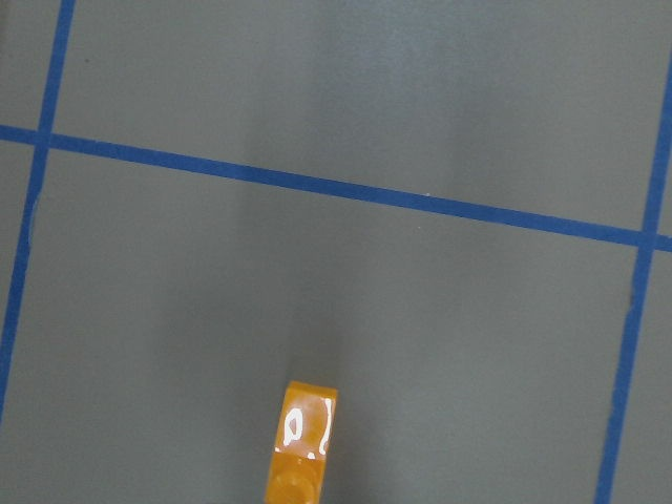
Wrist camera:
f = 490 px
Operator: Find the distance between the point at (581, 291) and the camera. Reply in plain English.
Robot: 31 cm.
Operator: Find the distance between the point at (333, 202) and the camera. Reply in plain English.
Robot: 32 cm.
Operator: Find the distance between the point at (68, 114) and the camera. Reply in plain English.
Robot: 32 cm.
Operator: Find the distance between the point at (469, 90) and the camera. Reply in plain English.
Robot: 31 cm.
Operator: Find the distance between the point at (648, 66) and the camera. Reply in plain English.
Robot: 31 cm.
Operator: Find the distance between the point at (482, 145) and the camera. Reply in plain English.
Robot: 31 cm.
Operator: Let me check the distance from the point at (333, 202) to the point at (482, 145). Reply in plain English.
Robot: They're about 10 cm apart.
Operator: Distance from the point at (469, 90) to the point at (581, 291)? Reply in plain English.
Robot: Roughly 15 cm.
